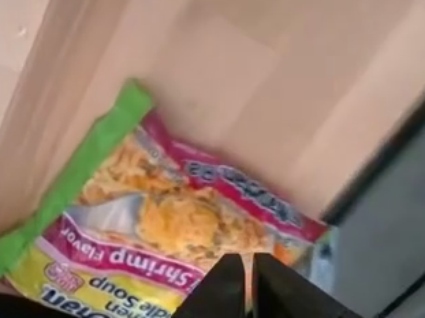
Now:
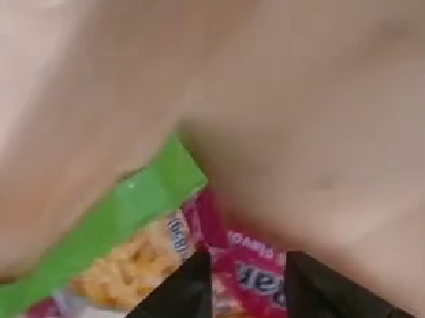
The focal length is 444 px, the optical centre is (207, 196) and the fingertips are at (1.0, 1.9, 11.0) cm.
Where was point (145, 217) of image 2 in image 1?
[120, 135]
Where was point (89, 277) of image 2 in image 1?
[87, 189]
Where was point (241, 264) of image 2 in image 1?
[186, 161]
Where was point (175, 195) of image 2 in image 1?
[137, 115]
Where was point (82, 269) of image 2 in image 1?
[81, 186]
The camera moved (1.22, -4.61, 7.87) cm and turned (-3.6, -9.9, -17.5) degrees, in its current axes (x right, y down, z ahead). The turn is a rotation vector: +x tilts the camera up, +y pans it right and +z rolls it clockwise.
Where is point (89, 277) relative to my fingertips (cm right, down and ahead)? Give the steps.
In image 1: (87, 189)
Lens distortion: small
With the camera's turn undone = (87, 189) rotated by (3.6, 9.9, 17.5) degrees = (176, 139)
Parallax in y = 139 − 277 = -138 px
Pixels from centre = 139 − 196 = -57 px
Depth = (focal length × move down − pixels from centre × move ahead) ÷ parallax = (444 × (-4.61) − (-57) × 7.87) ÷ (-138) = (-2046.84 − (-448.59)) ÷ (-138) = -1598.25 ÷ (-138) = 11.6 cm
Right of the camera = (x − centre x) × depth ÷ focal length = (89 − 207) × 11.6 ÷ 444 = -3.1 cm
Down from the camera = (y − centre y) × depth ÷ focal length = (277 − 196) × 11.6 ÷ 444 = 2.1 cm
Offset = (right, down, depth) − fingertips = (-3.1, 2.1, 11.6) − (1.0, 1.9, 11.0) = (-4.1, 0.2, 0.6) cm
Between the fingers? maybe
